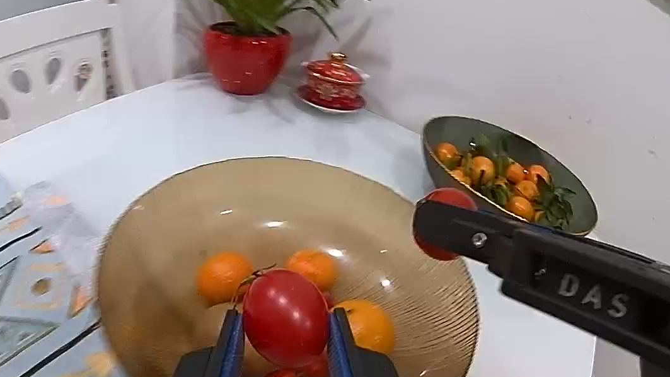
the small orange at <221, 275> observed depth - 29 cm
